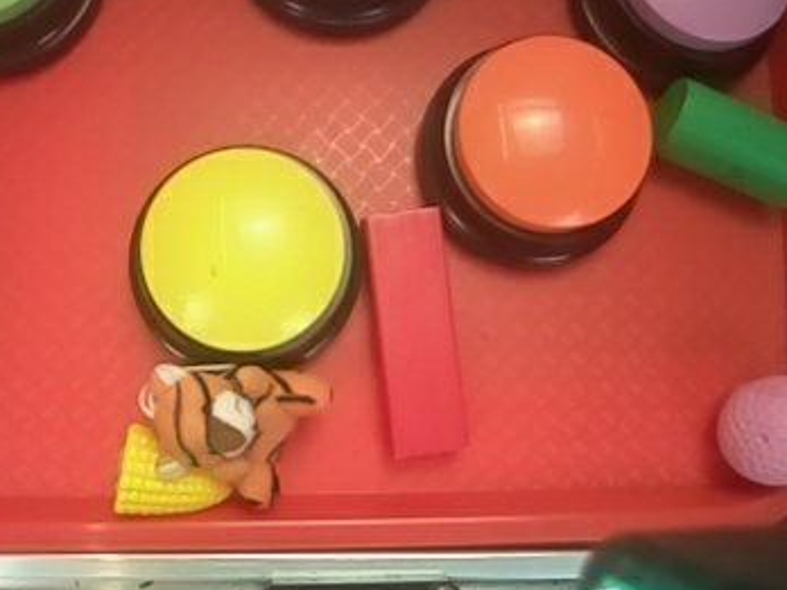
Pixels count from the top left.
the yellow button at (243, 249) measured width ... 3.1 inches
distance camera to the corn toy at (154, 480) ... 10.3 inches
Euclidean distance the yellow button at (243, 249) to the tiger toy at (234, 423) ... 2.3 inches
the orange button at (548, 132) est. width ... 2.9 inches
